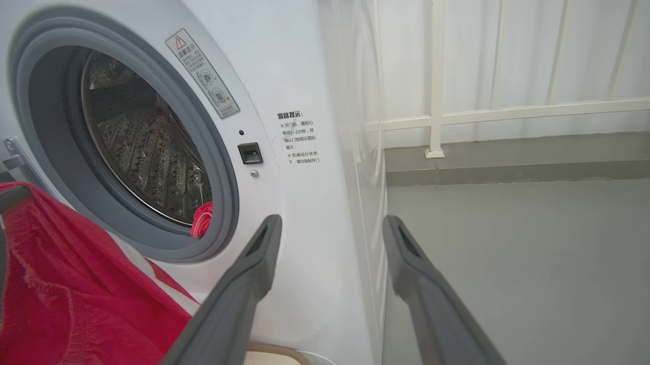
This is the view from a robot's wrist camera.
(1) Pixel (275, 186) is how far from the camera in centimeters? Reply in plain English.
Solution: Along the camera's viewing axis, pixel (275, 186) is 27.7 cm out.
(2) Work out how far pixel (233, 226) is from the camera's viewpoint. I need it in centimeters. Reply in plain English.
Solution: From the viewpoint of this photo, pixel (233, 226) is 32.6 cm away.
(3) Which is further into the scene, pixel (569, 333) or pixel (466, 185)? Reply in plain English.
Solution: In terms of distance to the camera, between pixel (569, 333) and pixel (466, 185) the larger belongs to pixel (466, 185).
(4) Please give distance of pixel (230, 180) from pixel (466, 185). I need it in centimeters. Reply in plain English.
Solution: From pixel (230, 180) to pixel (466, 185) it is 101.3 cm.
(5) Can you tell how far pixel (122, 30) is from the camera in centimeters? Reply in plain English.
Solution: Along the camera's viewing axis, pixel (122, 30) is 23.9 cm out.
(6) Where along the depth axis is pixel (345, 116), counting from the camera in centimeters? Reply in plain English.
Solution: The z-distance from the camera to pixel (345, 116) is 23.4 cm.
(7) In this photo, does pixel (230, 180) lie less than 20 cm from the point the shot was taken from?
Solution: no
